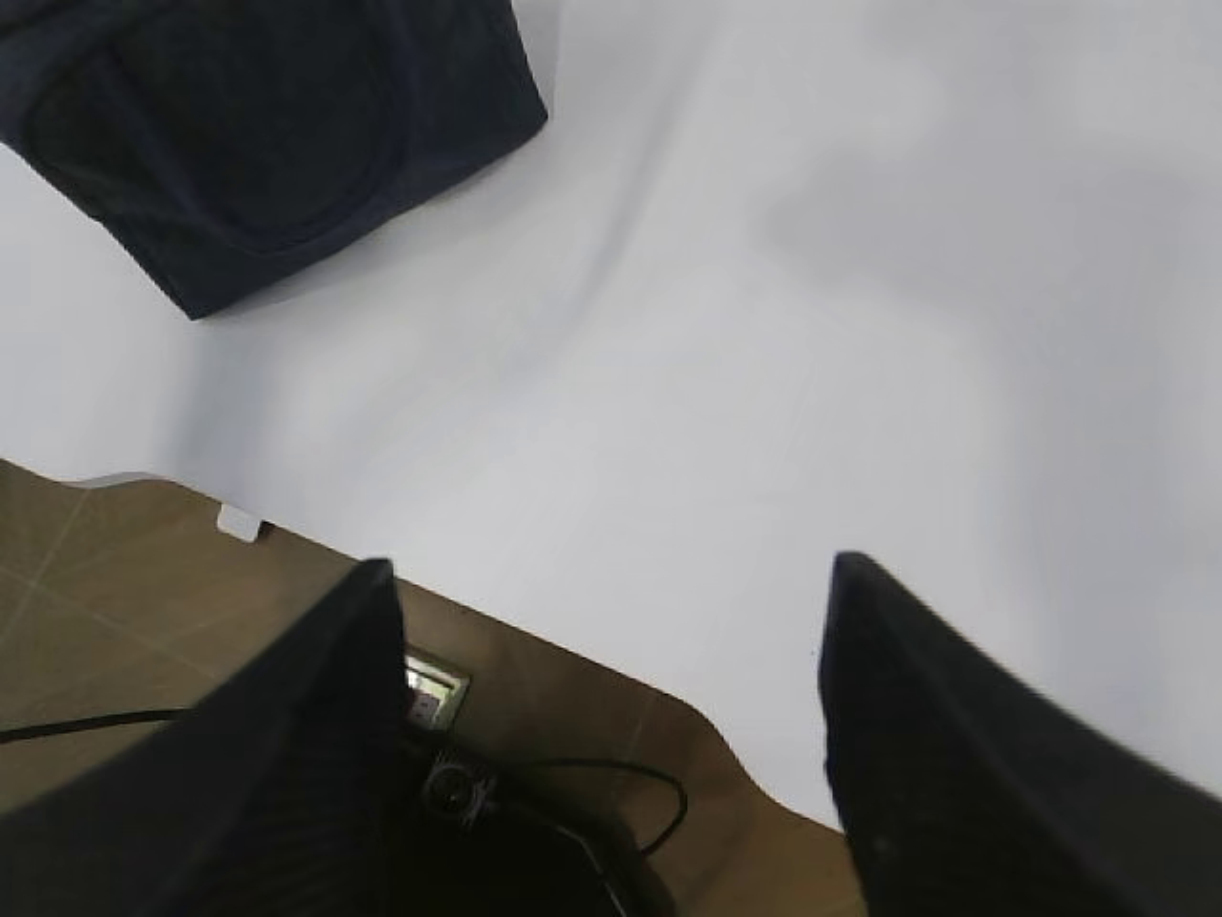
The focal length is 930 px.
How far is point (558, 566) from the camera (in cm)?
47.3
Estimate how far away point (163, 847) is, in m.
0.06
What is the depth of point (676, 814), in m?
1.16
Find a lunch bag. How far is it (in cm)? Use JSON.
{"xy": [247, 134], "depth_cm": 42.3}
